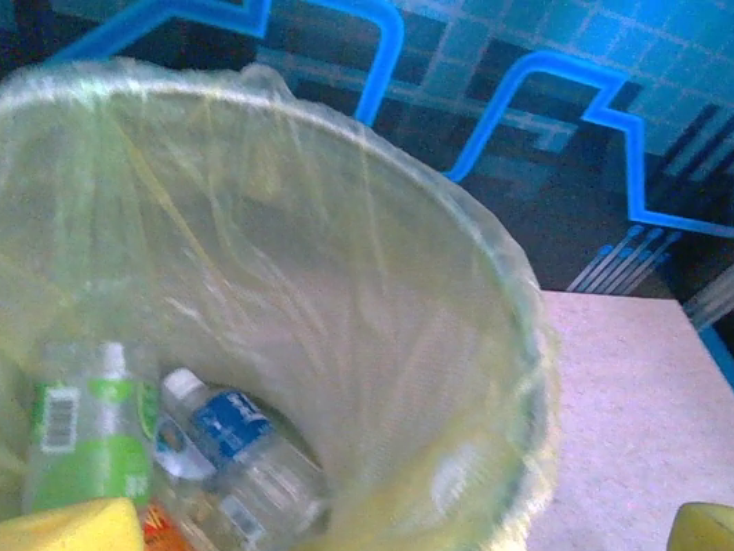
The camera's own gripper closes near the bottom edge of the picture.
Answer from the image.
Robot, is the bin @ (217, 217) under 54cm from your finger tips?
yes

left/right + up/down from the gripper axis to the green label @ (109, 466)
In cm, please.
left: 16.1; down: 12.6

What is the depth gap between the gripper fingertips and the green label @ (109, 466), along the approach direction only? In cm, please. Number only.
15.6

